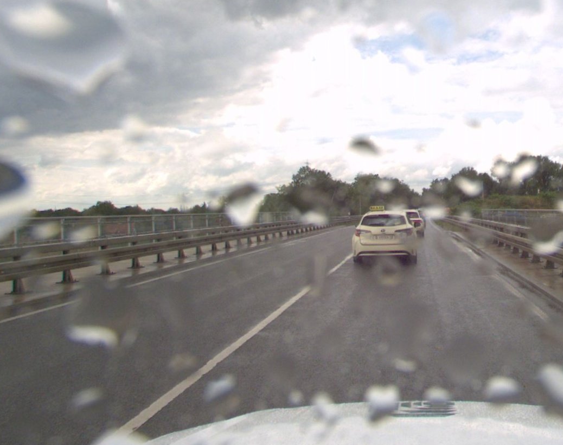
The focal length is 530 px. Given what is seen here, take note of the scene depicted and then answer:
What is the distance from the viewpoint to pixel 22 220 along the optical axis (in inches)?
622

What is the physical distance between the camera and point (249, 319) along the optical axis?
24.9ft

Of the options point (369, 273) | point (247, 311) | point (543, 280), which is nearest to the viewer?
point (247, 311)

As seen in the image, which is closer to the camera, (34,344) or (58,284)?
(34,344)

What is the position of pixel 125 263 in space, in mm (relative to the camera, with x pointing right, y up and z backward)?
(-4090, -1114, -16166)

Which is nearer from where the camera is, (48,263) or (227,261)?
(48,263)

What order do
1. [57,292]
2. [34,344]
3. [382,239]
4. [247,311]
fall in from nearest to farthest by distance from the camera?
[34,344] < [247,311] < [57,292] < [382,239]

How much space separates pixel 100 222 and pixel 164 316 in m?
11.7

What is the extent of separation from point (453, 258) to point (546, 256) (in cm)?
485

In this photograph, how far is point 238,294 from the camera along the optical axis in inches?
393

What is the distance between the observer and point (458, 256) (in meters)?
15.1

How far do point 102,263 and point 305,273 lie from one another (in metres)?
4.37

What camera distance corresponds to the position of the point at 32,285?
11.8m

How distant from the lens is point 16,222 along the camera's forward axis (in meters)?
15.8

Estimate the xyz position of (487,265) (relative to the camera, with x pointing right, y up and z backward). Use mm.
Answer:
(5330, -1112, -12809)

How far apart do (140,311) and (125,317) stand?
0.39m

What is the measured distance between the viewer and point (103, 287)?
11.7 m

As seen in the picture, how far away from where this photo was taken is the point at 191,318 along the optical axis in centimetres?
795

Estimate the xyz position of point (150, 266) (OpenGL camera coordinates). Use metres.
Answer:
(-3.22, -1.13, -15.05)

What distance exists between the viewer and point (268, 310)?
323 inches

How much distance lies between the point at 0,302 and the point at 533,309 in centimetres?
855

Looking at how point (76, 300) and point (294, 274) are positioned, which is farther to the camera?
point (294, 274)

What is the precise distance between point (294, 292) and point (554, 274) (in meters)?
5.18
